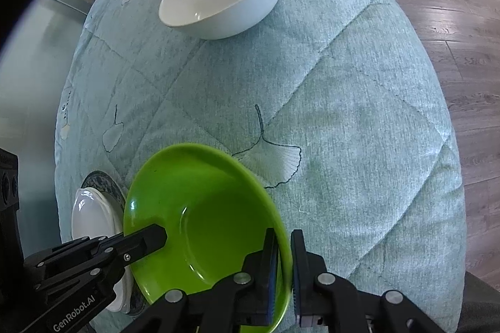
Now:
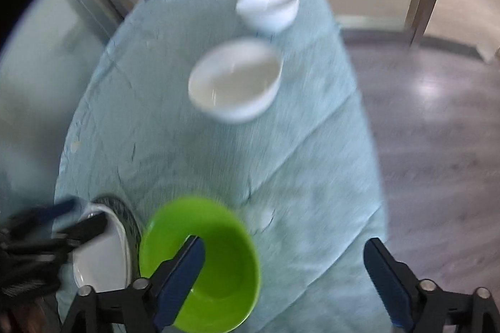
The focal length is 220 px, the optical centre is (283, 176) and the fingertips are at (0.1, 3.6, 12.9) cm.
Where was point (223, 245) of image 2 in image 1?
[230, 212]
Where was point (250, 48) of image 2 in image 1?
out of view
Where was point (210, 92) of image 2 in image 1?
[192, 14]
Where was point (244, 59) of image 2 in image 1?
out of view
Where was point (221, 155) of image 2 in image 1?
[215, 84]
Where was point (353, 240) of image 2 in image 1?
[422, 185]
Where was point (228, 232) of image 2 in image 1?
[232, 188]
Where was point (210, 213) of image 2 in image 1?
[203, 164]
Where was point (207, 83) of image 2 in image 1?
[185, 3]
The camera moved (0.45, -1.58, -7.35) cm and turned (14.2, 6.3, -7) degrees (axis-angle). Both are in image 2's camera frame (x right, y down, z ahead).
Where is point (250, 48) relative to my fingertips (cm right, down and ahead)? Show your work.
In image 1: out of view, so can't triangulate
Depth by eye: about 23.4 cm
Right of the camera: about -4.0 cm
Down from the camera: about -15.6 cm
From the fingertips = (right, down, depth) - fingertips = (-4.0, -15.6, 23.4) - (0.1, 3.6, 12.9) = (-4.1, -19.2, 10.5) cm
Would closing now pinch that exact spot? no
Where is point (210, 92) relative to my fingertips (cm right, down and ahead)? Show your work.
In image 1: (192, 14)
Lens distortion: too large to triangulate
Depth by eye: about 25.2 cm
Right of the camera: about -9.1 cm
Down from the camera: about -10.5 cm
From the fingertips = (right, down, depth) - fingertips = (-9.1, -10.5, 25.2) - (0.1, 3.6, 12.9) = (-9.2, -14.1, 12.3) cm
Would closing now pinch that exact spot? no
